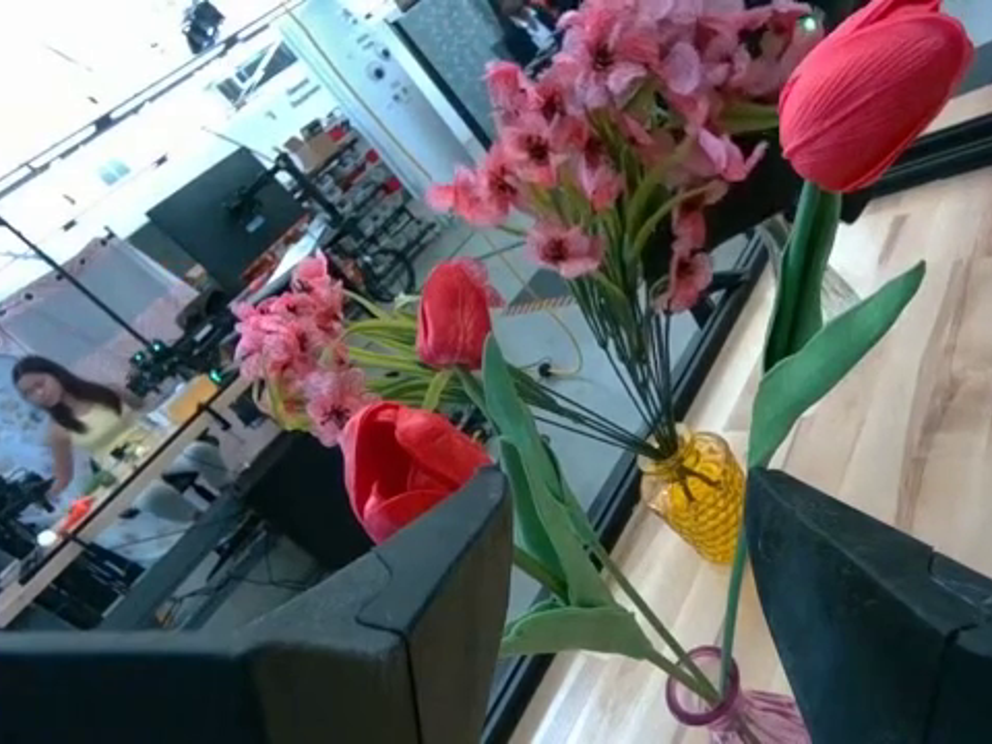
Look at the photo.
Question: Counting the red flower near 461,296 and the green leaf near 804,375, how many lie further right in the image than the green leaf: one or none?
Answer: none

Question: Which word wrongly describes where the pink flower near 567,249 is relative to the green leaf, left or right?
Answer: right

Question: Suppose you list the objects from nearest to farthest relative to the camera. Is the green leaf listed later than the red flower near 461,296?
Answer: no

